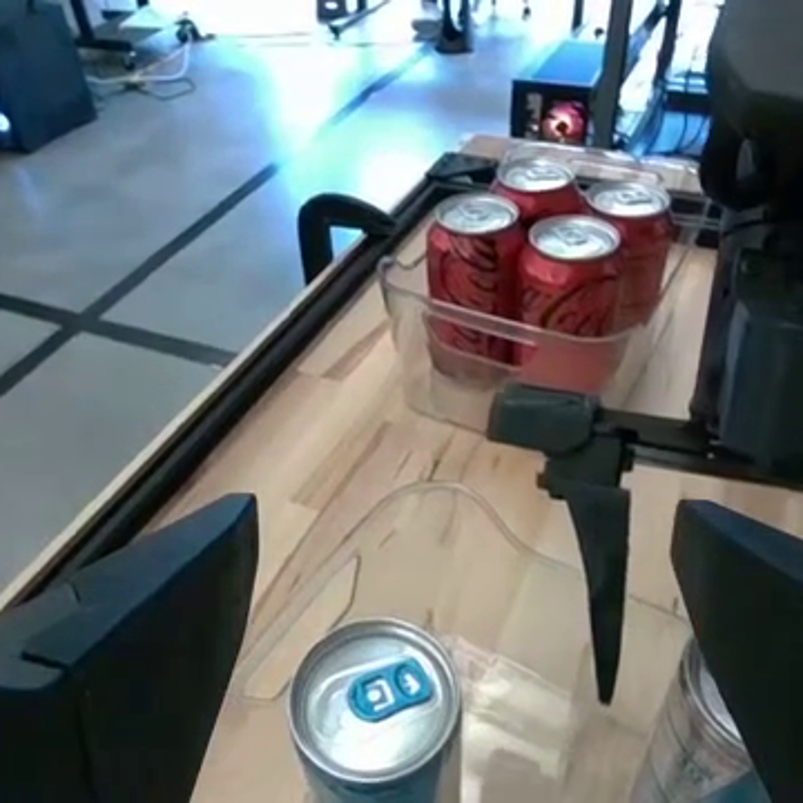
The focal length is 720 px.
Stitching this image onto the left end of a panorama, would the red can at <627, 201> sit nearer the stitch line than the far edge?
yes

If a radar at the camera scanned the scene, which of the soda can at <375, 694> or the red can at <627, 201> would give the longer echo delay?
the red can

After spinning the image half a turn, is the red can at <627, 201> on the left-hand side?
yes

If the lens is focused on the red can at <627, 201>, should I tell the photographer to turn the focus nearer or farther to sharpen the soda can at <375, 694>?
nearer

